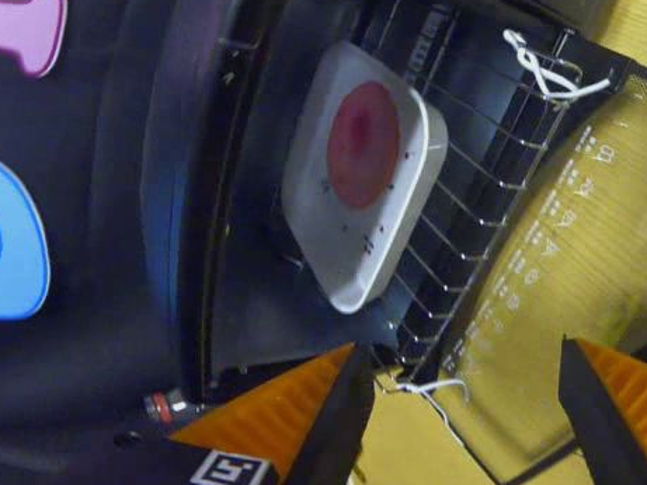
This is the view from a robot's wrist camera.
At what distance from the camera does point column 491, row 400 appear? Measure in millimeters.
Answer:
around 246 mm
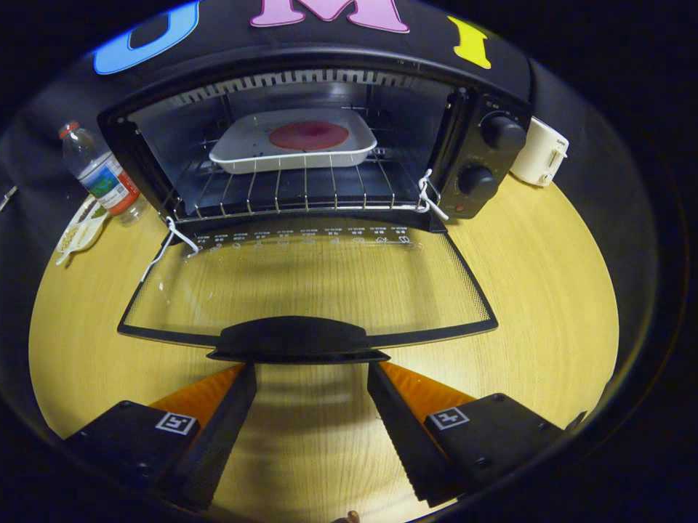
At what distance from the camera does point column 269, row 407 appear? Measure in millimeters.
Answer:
around 121 mm
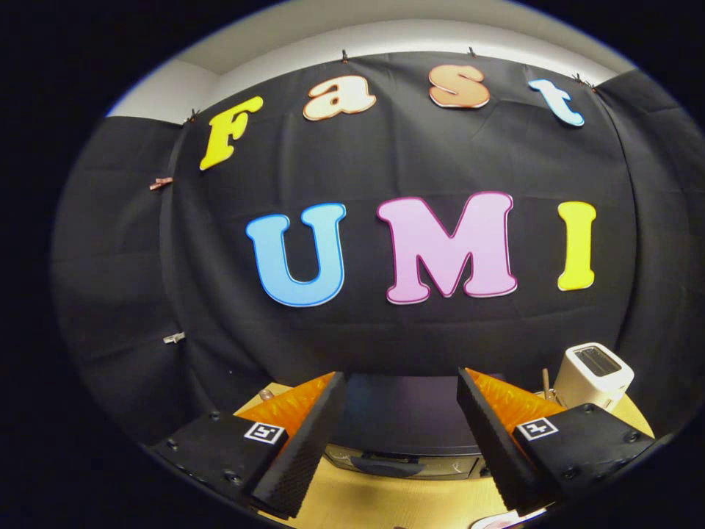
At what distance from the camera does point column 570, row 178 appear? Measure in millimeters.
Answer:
around 428 mm
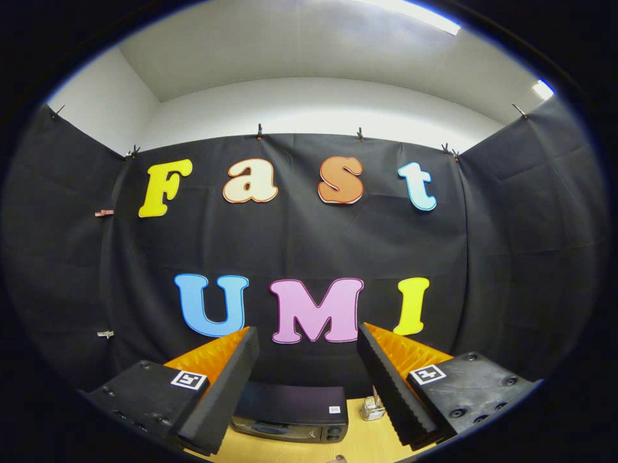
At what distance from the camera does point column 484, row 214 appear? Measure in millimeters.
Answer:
around 820 mm
